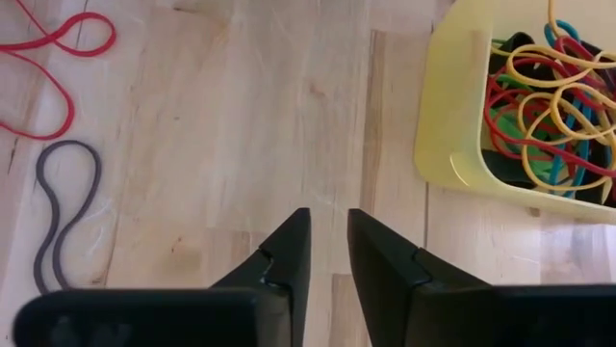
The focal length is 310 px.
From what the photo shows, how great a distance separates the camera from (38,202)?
15.6 centimetres

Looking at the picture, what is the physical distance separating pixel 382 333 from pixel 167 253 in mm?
126

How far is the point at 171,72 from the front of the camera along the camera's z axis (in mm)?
175

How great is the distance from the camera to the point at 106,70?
168 millimetres

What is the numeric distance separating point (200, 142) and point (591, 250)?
27.2cm

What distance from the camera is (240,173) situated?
177mm

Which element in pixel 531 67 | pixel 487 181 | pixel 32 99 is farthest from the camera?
pixel 531 67

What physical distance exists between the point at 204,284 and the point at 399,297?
127 mm

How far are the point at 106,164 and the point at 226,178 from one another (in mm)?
62

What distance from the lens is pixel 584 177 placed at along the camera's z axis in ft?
0.605

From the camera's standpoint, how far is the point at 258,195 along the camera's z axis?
0.177 meters

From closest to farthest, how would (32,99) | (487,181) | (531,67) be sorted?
(487,181) < (32,99) < (531,67)

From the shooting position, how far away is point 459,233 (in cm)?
19.9

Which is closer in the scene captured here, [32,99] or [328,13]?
[32,99]

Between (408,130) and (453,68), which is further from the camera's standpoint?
(408,130)

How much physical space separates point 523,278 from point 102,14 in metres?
0.301

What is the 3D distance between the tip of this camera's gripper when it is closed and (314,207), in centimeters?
7.4

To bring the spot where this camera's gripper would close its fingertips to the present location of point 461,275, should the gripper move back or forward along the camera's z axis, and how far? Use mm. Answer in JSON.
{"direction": "back", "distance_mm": 44}

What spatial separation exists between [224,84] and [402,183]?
12.2 cm

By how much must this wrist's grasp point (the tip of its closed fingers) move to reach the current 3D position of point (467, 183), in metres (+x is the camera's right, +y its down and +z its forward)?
(0.066, -0.013, 0.040)

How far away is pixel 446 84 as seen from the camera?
0.173m

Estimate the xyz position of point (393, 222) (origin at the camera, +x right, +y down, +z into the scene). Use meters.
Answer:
(0.053, 0.030, 0.191)

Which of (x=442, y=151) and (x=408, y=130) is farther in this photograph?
(x=408, y=130)

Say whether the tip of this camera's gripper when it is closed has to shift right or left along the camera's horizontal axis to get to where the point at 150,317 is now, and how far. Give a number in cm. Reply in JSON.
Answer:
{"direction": "left", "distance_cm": 2.8}

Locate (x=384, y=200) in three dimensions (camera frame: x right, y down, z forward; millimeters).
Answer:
(48, 17, 192)

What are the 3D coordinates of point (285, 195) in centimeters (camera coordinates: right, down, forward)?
(-1.2, 1.3, 18.0)

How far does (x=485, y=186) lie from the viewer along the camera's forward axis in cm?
14.2
